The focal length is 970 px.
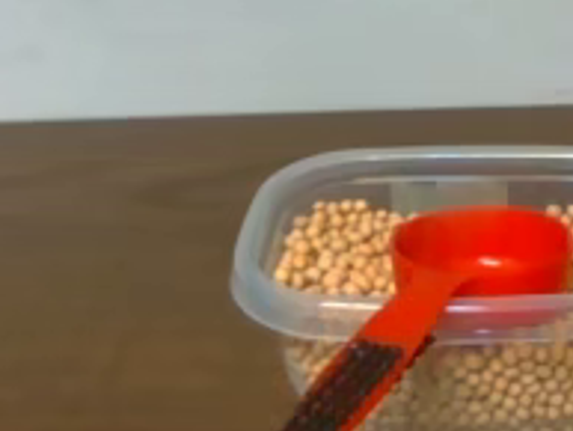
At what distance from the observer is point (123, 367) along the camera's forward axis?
0.412 metres

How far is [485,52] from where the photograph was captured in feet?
1.921

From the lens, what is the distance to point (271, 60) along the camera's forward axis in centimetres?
60.6

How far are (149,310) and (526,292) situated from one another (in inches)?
7.83

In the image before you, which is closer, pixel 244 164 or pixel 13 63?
pixel 244 164

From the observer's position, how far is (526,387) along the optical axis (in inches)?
12.51

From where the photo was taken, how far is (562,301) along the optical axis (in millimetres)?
290

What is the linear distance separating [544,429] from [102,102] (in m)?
0.391

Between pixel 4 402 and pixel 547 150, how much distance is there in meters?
0.236

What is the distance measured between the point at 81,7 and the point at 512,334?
1.299ft

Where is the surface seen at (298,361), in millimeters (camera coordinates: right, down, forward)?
(5, 49, 328)

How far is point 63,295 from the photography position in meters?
0.467

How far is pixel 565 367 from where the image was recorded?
0.311 meters

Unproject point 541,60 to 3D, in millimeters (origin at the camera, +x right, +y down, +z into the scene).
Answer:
(158, -96, 584)

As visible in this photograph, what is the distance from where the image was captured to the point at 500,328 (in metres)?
0.290

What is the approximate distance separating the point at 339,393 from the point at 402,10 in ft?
1.222

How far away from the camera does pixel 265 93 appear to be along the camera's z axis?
0.617m

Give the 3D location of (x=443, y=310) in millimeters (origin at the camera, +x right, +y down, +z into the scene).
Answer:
(48, 29, 288)

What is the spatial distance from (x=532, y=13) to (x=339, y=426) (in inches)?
15.46
